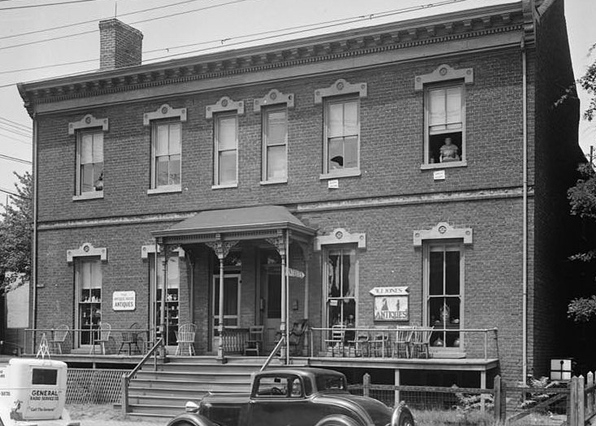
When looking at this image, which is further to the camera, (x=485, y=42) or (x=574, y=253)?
(x=574, y=253)

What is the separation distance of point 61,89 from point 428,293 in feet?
44.8

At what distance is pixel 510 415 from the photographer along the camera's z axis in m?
20.2

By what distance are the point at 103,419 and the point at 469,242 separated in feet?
32.7

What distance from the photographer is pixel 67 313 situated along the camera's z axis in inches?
1098

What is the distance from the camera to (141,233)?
26850mm

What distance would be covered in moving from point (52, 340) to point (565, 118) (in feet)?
56.4

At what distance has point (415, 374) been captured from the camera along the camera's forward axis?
72.3 feet

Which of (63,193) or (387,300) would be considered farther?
(63,193)

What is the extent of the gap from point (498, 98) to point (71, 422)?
12.5 meters

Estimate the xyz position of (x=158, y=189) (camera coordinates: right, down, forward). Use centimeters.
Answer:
(-421, -70, 2669)

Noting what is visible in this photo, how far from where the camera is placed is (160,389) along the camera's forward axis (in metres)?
22.6

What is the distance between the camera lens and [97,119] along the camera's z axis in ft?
91.6

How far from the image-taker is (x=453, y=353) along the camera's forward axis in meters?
21.9

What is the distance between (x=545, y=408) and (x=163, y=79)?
48.2ft

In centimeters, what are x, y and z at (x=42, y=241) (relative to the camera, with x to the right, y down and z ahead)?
(-827, 93, 2880)

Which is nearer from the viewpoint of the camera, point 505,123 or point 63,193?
point 505,123

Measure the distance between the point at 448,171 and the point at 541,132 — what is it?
265cm

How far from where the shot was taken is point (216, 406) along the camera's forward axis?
49.5 feet

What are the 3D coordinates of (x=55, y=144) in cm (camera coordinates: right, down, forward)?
(-786, -223, 2876)

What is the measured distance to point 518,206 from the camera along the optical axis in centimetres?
2145
